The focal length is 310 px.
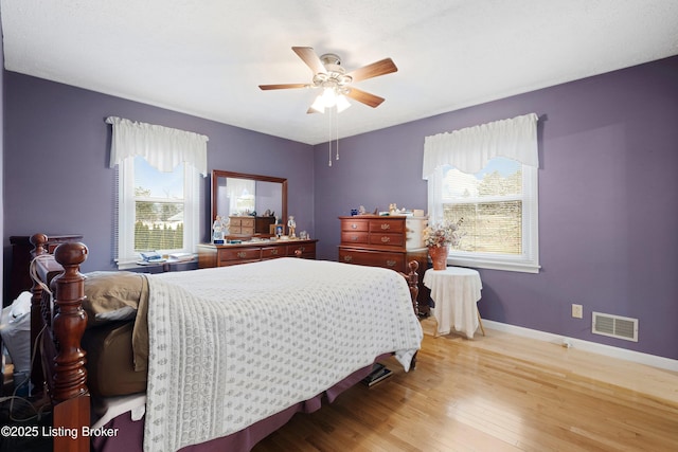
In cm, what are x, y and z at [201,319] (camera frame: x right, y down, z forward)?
(-55, 37, 122)

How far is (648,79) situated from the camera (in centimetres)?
259

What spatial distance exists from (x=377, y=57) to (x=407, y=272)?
2.30 meters

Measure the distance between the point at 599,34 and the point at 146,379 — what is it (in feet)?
11.1

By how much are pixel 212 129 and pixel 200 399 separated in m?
3.61

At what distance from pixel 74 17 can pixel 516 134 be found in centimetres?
381

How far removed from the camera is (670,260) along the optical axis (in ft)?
8.20

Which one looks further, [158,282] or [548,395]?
[548,395]

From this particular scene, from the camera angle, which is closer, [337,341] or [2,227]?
[337,341]

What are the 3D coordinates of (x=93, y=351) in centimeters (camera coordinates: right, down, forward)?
(-84, 43, 104)

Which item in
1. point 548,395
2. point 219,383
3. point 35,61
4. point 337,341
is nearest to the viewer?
point 219,383

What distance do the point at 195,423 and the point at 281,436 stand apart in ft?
2.31

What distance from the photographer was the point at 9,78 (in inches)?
106

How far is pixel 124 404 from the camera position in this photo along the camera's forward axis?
1025 millimetres

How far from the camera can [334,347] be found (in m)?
1.69

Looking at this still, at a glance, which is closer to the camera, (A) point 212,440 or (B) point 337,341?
(A) point 212,440

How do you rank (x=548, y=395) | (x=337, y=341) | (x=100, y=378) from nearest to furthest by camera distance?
(x=100, y=378) < (x=337, y=341) < (x=548, y=395)

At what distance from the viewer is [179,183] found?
3771 mm

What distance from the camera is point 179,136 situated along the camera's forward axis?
3.63 m

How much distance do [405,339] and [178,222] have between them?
304 cm

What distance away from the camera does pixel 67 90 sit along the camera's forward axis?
2945 millimetres

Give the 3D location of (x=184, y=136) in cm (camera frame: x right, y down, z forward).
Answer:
(-186, -108, 368)

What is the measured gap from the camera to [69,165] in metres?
2.96
